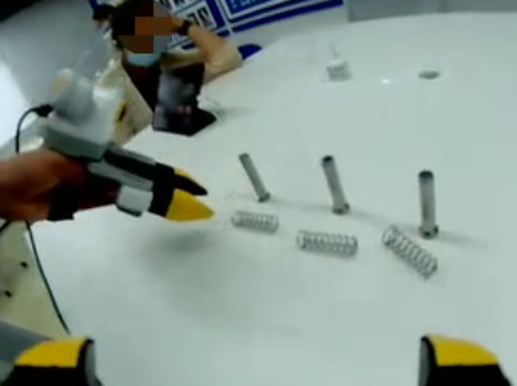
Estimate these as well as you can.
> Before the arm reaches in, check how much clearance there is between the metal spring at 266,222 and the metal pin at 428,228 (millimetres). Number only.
133
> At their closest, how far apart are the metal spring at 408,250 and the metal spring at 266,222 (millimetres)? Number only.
105
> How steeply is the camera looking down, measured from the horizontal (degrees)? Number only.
32
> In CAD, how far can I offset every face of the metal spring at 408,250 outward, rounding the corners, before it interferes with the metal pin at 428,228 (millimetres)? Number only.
13
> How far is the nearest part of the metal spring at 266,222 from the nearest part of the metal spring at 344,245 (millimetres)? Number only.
33
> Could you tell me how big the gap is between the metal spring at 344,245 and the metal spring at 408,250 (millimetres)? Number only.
22
